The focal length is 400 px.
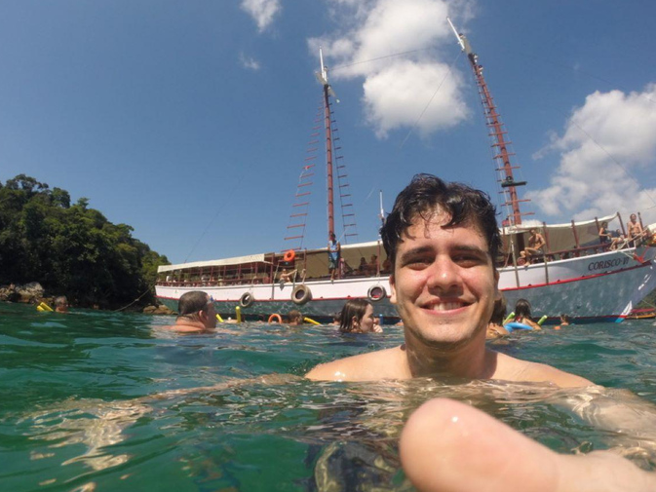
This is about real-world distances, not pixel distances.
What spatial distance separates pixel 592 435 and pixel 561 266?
18.6 m

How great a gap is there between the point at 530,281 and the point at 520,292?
675mm

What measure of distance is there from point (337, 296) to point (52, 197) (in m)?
53.8

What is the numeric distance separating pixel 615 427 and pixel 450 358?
79cm

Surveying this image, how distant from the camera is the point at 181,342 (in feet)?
19.7

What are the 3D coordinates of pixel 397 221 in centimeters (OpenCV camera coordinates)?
(41, -15, 243)

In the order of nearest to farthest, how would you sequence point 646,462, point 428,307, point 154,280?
point 646,462, point 428,307, point 154,280

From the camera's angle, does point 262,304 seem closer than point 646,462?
No

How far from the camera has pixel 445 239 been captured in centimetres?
218

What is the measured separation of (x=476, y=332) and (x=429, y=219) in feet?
2.17

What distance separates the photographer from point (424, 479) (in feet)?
2.70

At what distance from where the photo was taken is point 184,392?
102 inches

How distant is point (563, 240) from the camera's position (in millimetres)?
21325

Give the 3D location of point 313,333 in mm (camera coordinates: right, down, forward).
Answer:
(-359, 2133, 9730)

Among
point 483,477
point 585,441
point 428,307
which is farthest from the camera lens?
point 428,307

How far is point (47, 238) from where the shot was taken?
4143cm

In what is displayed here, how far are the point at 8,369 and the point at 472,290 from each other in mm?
3834

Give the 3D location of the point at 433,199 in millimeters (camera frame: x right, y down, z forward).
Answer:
(619, -275, 2390)

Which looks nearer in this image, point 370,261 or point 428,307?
point 428,307

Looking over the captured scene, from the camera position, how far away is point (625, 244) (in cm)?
1749

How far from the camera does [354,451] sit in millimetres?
1545

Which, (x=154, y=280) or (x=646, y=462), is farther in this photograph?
(x=154, y=280)

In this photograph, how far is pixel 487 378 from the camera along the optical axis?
2.52m
